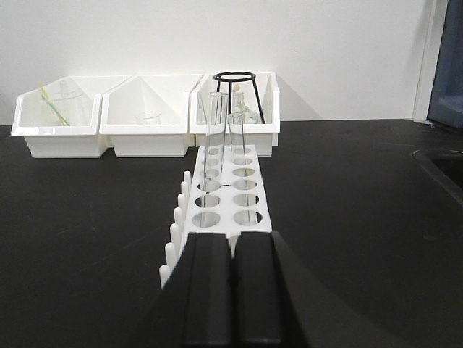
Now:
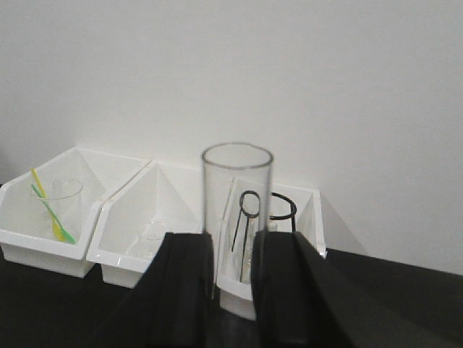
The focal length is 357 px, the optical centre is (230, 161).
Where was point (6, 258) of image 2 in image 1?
[33, 155]
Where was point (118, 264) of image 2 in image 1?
[125, 132]
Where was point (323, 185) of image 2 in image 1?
[277, 66]
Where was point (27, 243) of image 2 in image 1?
[49, 132]
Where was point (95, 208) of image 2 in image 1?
[98, 97]
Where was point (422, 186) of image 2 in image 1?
[352, 50]
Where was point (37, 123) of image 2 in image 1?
[30, 61]
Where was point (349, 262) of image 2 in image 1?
[307, 125]
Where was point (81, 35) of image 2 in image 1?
out of view
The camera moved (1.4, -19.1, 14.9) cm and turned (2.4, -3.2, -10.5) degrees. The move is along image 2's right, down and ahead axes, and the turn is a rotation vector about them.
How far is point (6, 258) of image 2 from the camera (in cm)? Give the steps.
In image 1: (33, 155)
Lens distortion: small
Without the rotation = (33, 155) rotated by (-2.4, 3.2, 10.5) degrees = (61, 137)
Shift in y = 137 - 258 = -121 px
Pixels from centre = 137 - 161 = -24 px
Depth = (focal length × move down - pixels from centre × move ahead) / shift = (357 × (-19.1) - (-24) × 14.9) / (-121) = (-6818.7 - (-357.6)) / (-121) = -6461.1 / (-121) = 53.4 cm
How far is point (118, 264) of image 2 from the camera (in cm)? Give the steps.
In image 1: (125, 132)
Lens distortion: small
Without the rotation = (125, 132) rotated by (-2.4, 3.2, 10.5) degrees = (152, 131)
Shift in y = 131 - 264 = -133 px
Pixels from centre = 131 - 161 = -30 px
Depth = (focal length × move down - pixels from centre × move ahead) / shift = (357 × (-19.1) - (-30) × 14.9) / (-133) = (-6818.7 - (-447)) / (-133) = -6371.7 / (-133) = 47.9 cm
